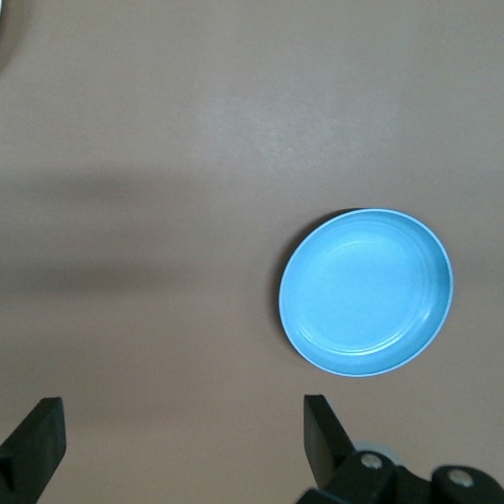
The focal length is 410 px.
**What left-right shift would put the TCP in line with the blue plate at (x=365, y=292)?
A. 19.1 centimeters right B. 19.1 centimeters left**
A

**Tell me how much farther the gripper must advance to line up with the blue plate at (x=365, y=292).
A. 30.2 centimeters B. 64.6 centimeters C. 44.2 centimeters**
A

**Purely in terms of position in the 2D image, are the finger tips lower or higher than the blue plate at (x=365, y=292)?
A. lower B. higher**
A

